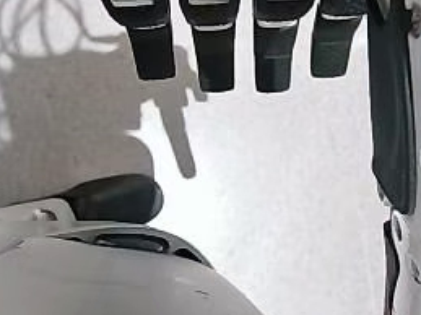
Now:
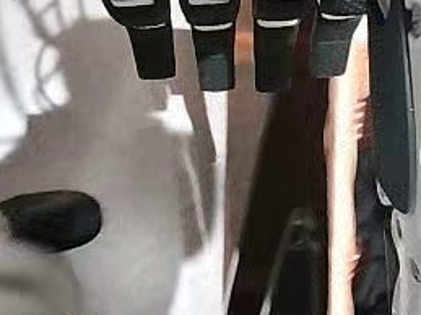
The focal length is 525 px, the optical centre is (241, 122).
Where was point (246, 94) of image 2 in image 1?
out of view
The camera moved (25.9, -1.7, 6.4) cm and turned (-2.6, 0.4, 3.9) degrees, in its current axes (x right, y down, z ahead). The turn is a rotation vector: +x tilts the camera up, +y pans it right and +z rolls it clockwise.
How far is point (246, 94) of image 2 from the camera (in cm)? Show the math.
Same point in image 1: out of view, so can't triangulate
Estimated depth ≈ 60.7 cm
